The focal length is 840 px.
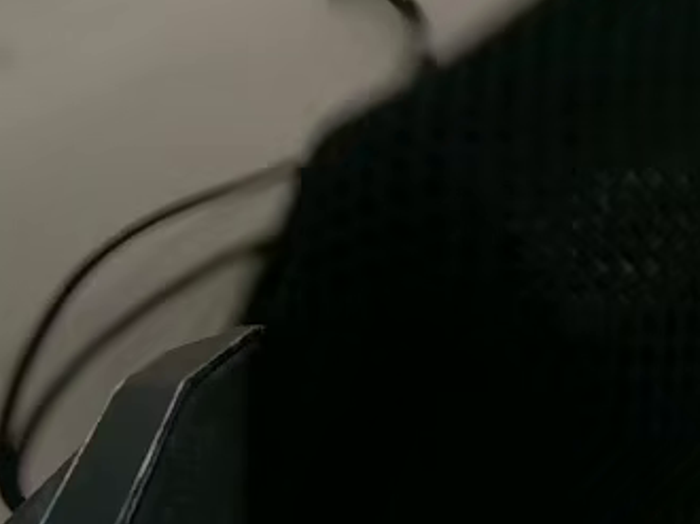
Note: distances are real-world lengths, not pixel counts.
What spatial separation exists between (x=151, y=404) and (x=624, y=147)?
0.190 feet

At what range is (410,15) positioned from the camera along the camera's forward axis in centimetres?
22.2

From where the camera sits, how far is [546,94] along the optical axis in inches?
3.70

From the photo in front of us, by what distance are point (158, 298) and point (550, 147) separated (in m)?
0.086

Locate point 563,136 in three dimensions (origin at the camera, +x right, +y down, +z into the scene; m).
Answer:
(0.024, -0.014, 0.092)

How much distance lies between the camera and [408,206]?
9.0 centimetres

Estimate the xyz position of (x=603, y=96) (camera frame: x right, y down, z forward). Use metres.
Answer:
(0.030, -0.019, 0.095)

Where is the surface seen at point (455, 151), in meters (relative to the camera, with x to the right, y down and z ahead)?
(0.012, -0.012, 0.091)

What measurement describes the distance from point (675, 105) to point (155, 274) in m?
0.098

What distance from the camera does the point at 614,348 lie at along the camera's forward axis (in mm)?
89

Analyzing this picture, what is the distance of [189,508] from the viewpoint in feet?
0.241

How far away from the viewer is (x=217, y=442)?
3.20 inches

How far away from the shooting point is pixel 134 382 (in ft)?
0.261

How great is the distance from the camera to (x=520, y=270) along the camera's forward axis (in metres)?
0.088

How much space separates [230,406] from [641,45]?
0.064 meters

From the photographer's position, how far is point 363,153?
0.093 metres

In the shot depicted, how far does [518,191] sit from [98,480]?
5.0 centimetres

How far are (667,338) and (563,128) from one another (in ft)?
0.086
